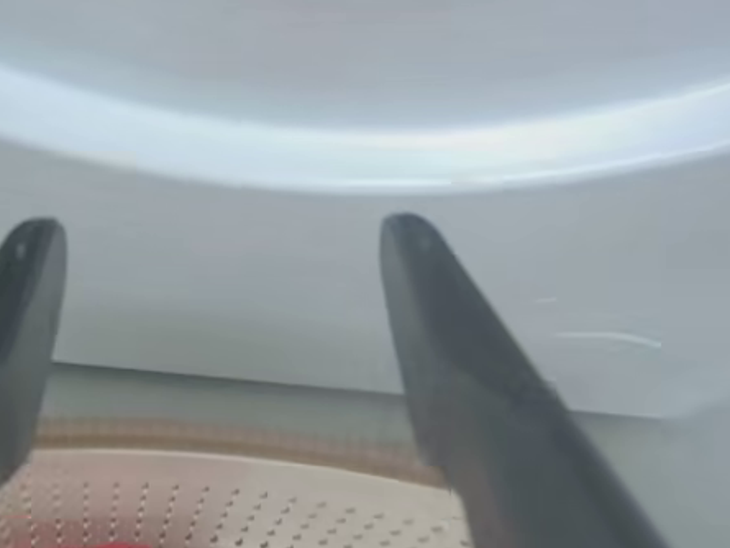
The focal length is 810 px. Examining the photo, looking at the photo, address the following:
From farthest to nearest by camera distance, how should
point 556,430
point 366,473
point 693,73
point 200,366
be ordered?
point 200,366, point 366,473, point 693,73, point 556,430

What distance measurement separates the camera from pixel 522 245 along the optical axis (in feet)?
1.067

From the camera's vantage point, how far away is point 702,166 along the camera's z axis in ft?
0.927

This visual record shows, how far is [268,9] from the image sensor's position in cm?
23.9

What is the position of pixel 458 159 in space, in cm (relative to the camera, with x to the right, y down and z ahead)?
(3.2, -4.0, 28.8)

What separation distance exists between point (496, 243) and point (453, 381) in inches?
9.63

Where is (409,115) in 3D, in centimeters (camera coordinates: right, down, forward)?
(1.5, -5.5, 28.1)

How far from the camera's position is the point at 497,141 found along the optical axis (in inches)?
11.28

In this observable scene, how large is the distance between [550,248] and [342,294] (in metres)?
0.090

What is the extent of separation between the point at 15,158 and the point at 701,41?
0.225 metres

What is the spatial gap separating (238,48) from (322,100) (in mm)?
36

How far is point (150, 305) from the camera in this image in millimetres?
370

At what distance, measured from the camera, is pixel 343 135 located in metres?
0.284

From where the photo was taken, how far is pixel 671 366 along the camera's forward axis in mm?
442

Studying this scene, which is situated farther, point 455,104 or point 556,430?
point 455,104

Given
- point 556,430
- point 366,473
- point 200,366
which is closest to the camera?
point 556,430

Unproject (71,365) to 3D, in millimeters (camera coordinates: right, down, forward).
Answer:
(-163, 52, 440)

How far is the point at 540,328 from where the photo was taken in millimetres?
398

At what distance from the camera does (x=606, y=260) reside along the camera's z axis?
1.115 feet

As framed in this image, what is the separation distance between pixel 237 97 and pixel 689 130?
0.484 ft

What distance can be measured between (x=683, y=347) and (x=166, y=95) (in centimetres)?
28.1

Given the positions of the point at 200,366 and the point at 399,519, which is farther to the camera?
the point at 200,366
